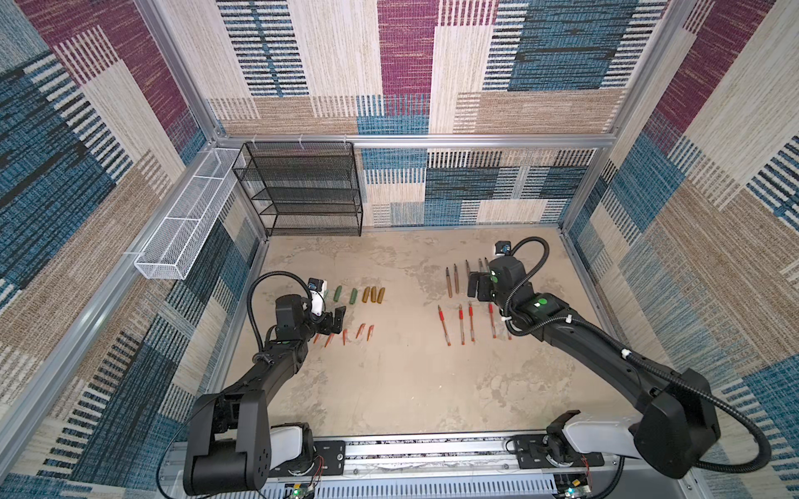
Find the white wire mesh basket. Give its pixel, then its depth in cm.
(171, 250), 71.9 cm
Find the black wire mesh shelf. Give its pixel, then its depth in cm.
(298, 188), 111.3 cm
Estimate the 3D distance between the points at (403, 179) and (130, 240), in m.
0.763
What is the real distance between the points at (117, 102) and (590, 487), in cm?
129.0
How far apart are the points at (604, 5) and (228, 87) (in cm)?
94.1
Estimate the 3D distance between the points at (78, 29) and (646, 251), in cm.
132.7
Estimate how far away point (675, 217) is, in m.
0.759
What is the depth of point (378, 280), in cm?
107.6
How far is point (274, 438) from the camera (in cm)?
54.2
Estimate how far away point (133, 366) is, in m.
0.667
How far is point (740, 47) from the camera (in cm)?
60.6
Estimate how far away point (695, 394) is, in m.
0.396
